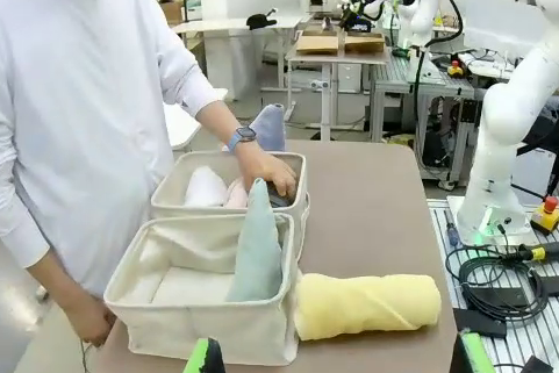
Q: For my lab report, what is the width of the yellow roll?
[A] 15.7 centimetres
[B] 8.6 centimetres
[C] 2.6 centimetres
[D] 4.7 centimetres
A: B
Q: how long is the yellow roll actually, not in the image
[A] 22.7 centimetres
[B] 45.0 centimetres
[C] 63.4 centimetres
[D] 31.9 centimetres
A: A
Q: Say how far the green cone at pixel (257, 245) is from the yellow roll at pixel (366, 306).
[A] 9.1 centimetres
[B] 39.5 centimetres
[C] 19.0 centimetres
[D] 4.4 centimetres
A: C
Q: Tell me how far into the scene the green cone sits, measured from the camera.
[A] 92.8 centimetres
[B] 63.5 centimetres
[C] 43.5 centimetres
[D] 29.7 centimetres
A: B
